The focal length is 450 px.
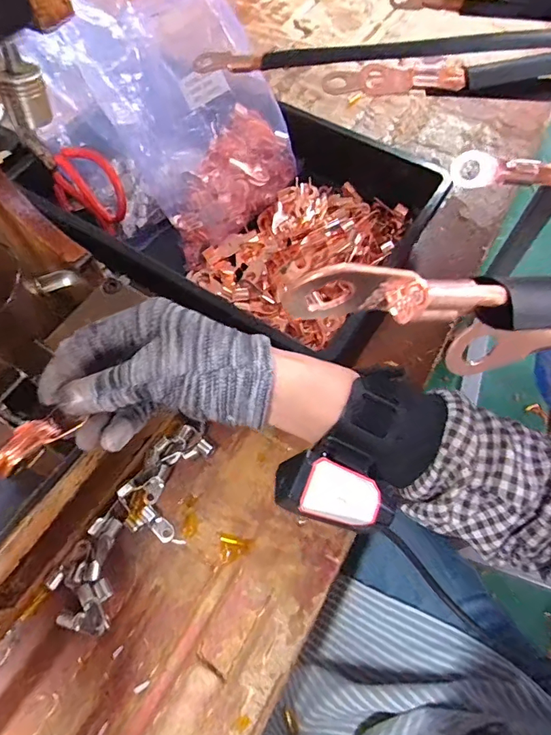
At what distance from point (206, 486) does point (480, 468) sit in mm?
206

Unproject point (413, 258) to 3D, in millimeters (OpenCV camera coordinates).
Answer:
(145, -114, 476)

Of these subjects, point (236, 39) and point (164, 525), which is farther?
point (236, 39)

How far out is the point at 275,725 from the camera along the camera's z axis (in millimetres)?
448

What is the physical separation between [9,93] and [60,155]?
7.33 inches

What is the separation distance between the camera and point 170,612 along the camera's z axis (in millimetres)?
328

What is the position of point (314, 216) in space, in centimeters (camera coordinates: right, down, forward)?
(4.0, -15.4, 46.2)

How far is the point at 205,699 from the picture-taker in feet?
0.999

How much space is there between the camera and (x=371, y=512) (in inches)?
10.35

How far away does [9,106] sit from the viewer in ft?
0.857

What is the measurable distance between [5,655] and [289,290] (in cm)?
35.7

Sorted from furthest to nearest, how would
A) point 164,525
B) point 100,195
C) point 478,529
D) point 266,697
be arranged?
point 100,195 → point 164,525 → point 266,697 → point 478,529

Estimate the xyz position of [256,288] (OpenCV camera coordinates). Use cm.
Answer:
(-1.8, -7.4, 43.0)

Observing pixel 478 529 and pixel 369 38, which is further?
pixel 369 38

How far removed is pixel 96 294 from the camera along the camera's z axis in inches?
13.83

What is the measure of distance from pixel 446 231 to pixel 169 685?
472 millimetres

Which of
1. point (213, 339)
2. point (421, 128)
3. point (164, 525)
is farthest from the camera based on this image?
point (421, 128)

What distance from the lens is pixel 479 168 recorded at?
0.234 metres

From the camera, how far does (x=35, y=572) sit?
1.082 ft

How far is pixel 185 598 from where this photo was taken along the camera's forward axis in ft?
1.089

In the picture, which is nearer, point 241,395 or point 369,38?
point 241,395

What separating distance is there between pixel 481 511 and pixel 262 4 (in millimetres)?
744
